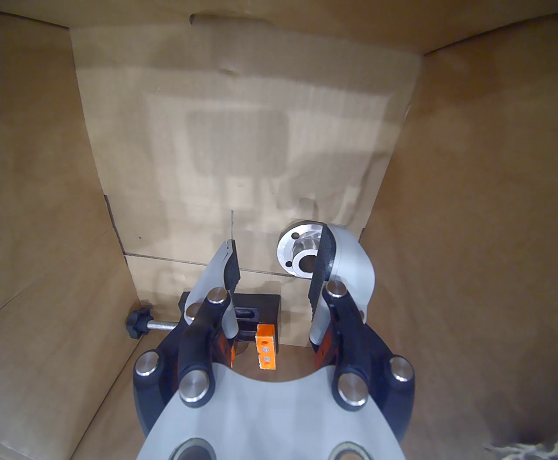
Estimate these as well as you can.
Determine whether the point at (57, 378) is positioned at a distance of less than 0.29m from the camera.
Yes.
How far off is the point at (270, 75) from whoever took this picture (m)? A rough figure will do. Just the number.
0.14
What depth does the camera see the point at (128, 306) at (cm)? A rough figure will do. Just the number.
24
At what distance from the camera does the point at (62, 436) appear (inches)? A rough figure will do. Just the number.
6
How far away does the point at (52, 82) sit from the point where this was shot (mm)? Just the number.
131
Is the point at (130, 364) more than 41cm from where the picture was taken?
No.
